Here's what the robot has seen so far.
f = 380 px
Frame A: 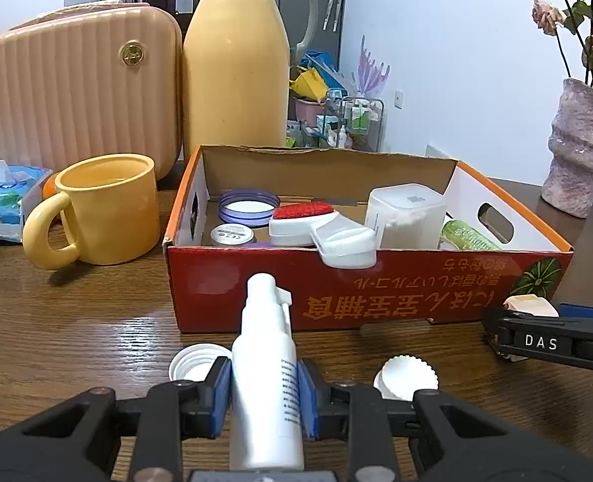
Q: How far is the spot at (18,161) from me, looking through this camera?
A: about 0.390 m
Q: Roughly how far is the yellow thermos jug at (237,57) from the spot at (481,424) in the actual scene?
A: about 0.431 m
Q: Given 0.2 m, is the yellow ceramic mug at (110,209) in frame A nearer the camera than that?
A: no
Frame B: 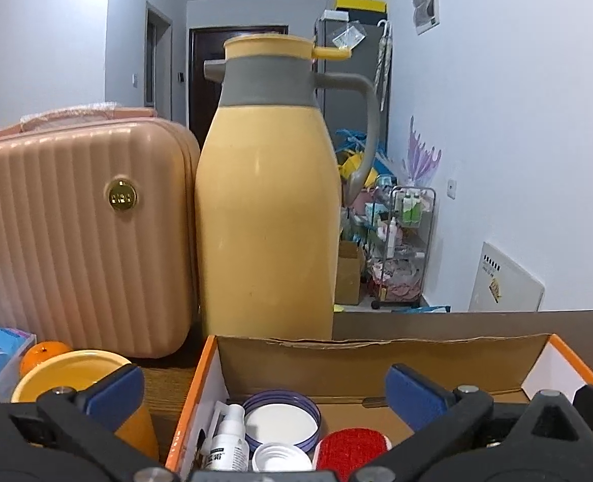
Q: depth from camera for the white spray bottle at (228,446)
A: about 0.220 m
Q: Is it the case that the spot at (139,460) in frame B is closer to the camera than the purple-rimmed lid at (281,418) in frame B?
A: yes
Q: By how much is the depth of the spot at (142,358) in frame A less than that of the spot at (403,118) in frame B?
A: 2.178 m
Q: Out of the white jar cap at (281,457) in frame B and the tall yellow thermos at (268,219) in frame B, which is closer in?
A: the white jar cap
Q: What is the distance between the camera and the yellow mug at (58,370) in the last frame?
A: about 0.231 m
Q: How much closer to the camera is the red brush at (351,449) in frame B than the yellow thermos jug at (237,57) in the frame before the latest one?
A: 0.175 m
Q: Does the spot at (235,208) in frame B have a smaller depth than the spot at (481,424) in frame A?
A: no
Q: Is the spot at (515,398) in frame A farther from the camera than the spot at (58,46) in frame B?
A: no
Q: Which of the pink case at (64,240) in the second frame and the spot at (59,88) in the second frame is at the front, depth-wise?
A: the pink case at (64,240) in the second frame
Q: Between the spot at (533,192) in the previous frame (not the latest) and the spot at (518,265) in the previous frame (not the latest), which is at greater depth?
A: the spot at (533,192) in the previous frame (not the latest)
